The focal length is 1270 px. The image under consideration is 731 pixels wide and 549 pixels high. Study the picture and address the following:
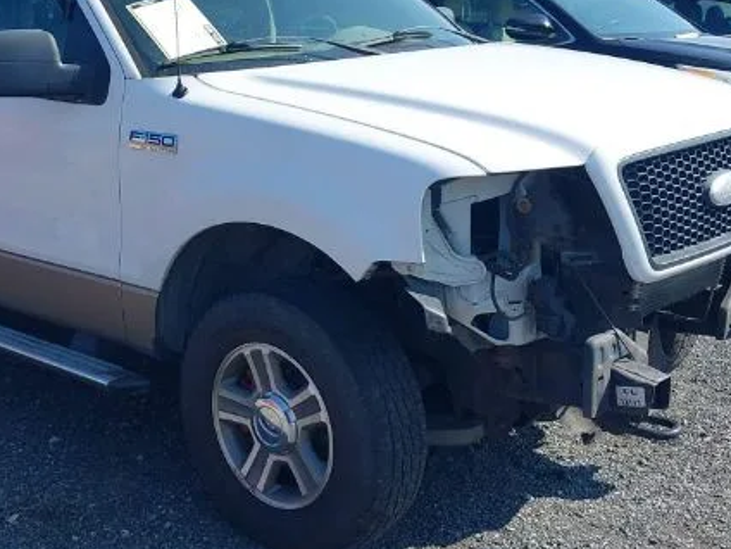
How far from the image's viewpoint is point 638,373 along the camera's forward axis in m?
3.99

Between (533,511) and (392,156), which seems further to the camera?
(533,511)

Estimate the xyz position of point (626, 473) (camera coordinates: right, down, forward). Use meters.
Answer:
(1.00, 0.76, 5.06)

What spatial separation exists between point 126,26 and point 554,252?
1787 mm

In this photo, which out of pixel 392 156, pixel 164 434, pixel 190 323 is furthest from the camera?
pixel 164 434

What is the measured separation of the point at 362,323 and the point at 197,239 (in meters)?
0.69

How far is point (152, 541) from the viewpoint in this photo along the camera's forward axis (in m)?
4.40

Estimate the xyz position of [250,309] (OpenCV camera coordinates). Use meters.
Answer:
(-0.37, 0.11, 4.12)

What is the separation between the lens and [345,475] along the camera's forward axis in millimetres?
4012

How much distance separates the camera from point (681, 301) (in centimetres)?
446

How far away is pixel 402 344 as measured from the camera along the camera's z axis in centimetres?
427

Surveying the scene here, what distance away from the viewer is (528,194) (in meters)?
3.94

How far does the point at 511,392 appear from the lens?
410cm

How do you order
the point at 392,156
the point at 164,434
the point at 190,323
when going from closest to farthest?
1. the point at 392,156
2. the point at 190,323
3. the point at 164,434

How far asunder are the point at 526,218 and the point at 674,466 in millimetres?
1656

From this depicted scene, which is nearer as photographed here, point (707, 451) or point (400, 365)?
point (400, 365)

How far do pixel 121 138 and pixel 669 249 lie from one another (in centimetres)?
188

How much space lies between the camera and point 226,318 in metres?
4.19

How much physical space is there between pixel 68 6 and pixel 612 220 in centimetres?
223

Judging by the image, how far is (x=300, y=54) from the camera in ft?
15.7

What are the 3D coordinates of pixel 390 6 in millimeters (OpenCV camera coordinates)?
(108, -1163, 5514)

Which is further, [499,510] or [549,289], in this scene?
[499,510]

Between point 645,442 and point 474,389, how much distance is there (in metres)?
1.40
